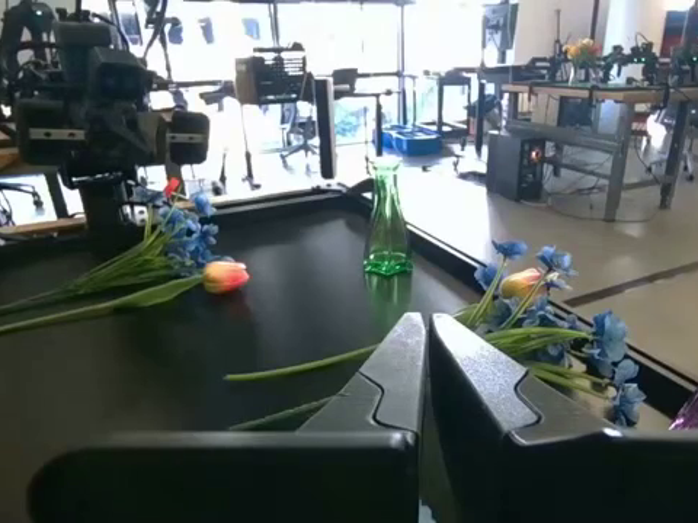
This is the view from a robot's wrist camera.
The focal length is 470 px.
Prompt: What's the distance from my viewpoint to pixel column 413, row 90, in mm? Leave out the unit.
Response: 5040

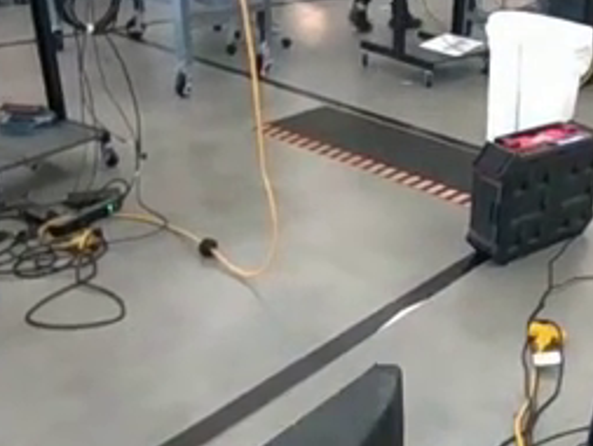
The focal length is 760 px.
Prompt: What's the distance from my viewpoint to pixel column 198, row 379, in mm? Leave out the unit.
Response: 2065

